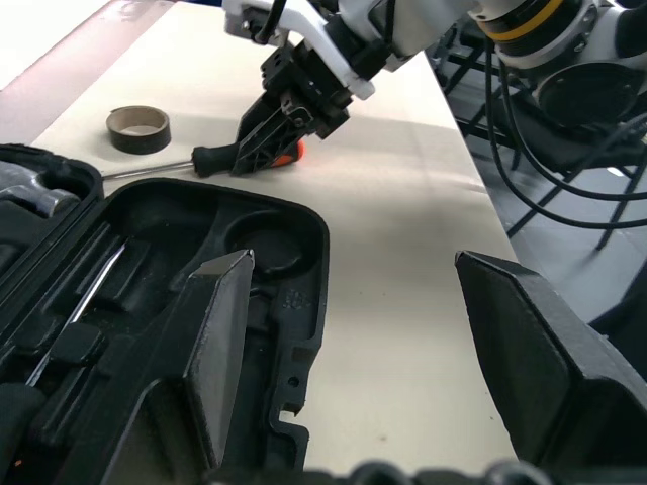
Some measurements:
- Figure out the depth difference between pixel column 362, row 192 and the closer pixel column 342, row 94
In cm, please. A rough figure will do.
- It's 4 centimetres deeper.
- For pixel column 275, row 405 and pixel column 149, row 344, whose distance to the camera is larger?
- Pixel column 275, row 405 is further away.
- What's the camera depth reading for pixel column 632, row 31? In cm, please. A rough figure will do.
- Roughly 24 centimetres from the viewpoint.
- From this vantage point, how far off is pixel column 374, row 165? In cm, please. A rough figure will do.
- The depth is 34 centimetres.
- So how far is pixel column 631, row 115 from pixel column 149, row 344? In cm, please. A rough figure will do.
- Around 35 centimetres.
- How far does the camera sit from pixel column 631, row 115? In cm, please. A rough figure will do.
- Roughly 28 centimetres from the viewpoint.
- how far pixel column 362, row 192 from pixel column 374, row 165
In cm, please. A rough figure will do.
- It's about 5 centimetres.
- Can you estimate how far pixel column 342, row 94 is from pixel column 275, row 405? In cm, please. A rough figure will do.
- About 20 centimetres, straight-line.
